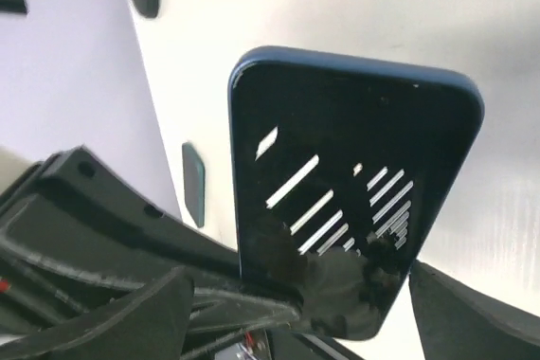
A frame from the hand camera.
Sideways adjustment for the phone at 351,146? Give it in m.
right: 0.015 meters
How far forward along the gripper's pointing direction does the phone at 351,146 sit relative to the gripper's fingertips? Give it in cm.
0.8 centimeters
